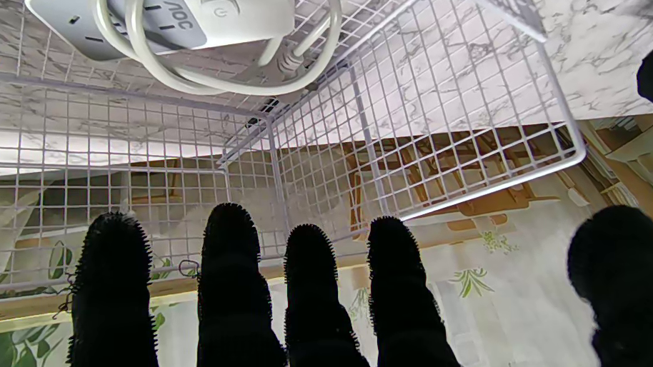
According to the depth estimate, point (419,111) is 502 millimeters from the camera.
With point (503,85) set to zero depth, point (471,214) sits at 353 millimeters.
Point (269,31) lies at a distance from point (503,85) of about 383 millimeters.
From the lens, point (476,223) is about 819 millimeters away.
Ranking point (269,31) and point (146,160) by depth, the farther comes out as point (146,160).
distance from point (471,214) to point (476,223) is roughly 22 millimeters
